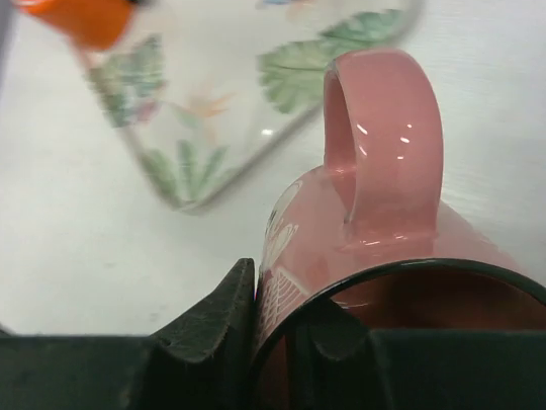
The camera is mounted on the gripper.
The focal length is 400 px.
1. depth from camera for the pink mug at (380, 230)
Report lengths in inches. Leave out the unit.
3.3
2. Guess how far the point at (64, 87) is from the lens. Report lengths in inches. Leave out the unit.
19.7
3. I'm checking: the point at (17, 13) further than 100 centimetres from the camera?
no
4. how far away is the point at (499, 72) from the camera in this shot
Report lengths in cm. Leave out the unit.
29.7
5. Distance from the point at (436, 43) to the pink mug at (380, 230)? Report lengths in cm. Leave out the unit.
29.1
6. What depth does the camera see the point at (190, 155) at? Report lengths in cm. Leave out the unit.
40.6
